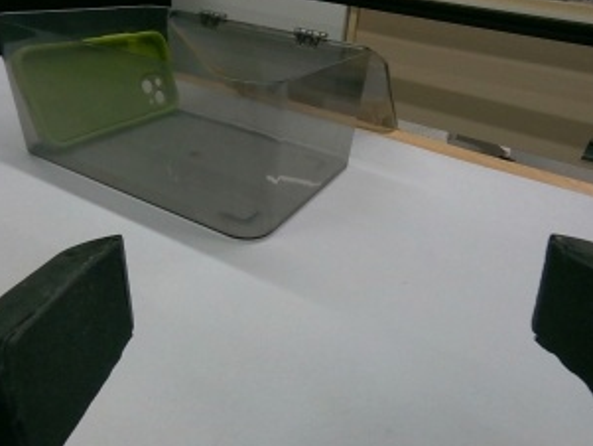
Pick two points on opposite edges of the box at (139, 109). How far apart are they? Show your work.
Physical size ≈ 25.5 cm
Edges: (12, 86), (349, 148)
Apparent size = √((349 − 12)² + (148 − 86)²) = 343 px
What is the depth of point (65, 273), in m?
0.071
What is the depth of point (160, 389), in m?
0.175
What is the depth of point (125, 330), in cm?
8.7
